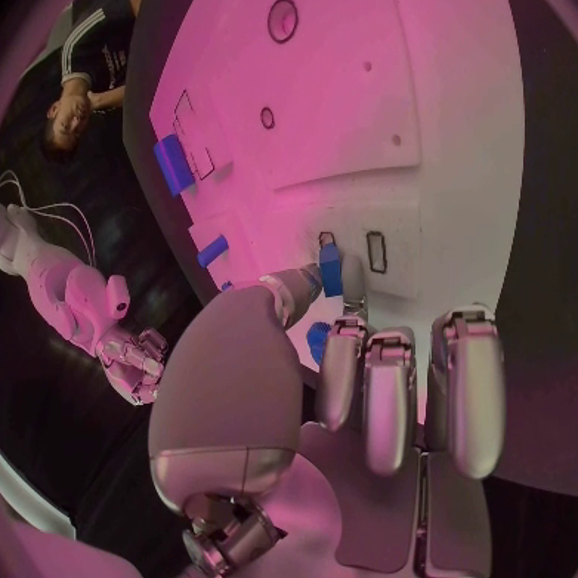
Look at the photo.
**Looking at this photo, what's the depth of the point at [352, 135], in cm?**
9.1 centimeters

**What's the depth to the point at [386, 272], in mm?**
120 millimeters

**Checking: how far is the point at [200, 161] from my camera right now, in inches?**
6.8 inches

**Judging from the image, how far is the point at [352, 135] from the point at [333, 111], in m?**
0.015 meters

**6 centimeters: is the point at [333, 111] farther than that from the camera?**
yes

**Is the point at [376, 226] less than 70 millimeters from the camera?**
no

